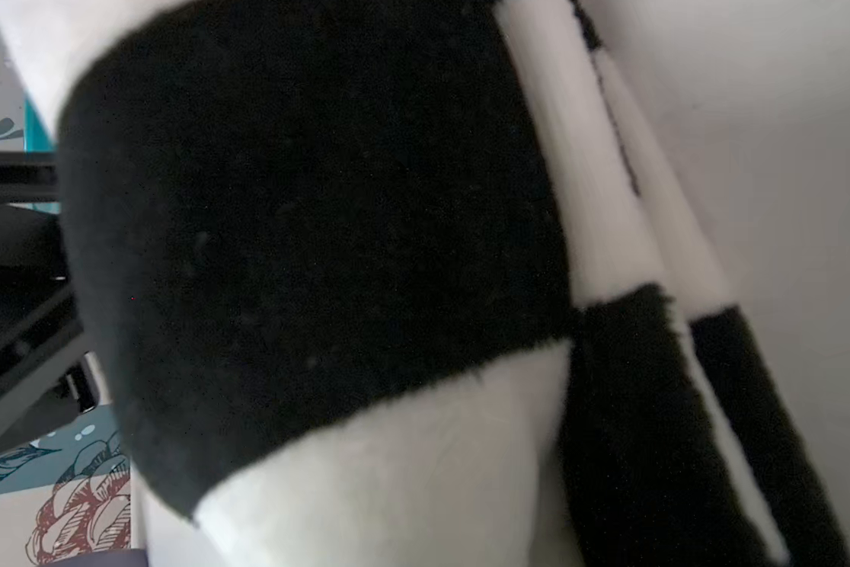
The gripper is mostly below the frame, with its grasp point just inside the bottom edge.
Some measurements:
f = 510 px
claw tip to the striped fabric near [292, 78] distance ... 0.080m.
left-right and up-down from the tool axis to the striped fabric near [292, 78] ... Left 0.016m, up 0.078m.
